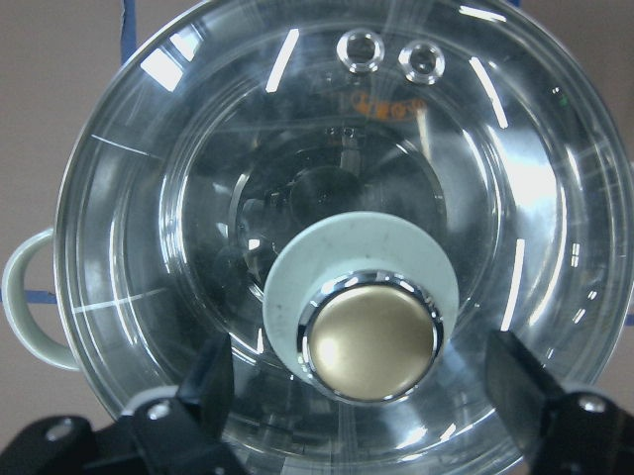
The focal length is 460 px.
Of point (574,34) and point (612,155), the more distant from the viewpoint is point (574,34).
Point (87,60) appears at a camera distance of 11 inches.
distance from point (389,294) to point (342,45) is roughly 5 inches
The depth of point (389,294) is 5 inches.
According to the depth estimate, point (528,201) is 9 inches from the camera.
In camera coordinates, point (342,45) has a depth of 8 inches.
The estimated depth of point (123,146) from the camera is 7 inches.
